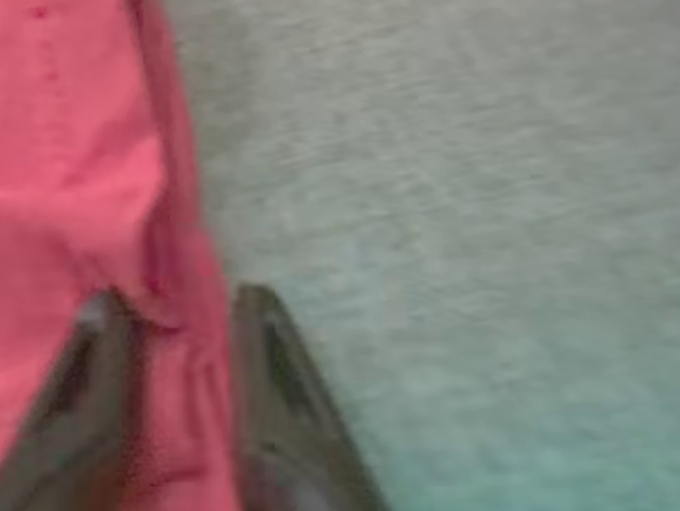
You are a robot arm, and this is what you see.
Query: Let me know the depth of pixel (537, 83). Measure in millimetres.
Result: 118
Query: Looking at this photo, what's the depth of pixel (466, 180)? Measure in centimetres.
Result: 11.0
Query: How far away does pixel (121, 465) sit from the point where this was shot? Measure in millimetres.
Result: 83
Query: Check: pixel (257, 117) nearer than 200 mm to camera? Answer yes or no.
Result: yes
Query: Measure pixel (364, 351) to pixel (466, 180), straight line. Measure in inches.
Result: 1.1
